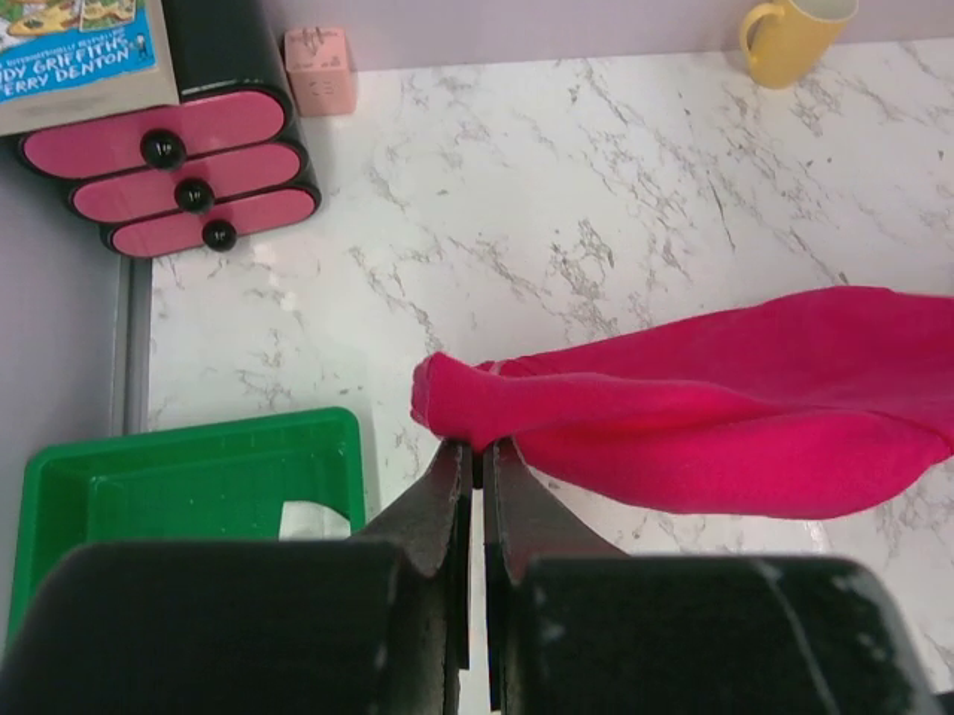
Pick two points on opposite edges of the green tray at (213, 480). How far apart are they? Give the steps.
True size ≈ 25.1 cm
Opposite edges: (19, 545), (359, 441)
Size in pixels = √((359 − 19)² + (545 − 441)²) = 356 px
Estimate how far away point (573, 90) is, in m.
0.670
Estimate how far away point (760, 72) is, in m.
0.677
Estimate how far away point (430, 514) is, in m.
0.085
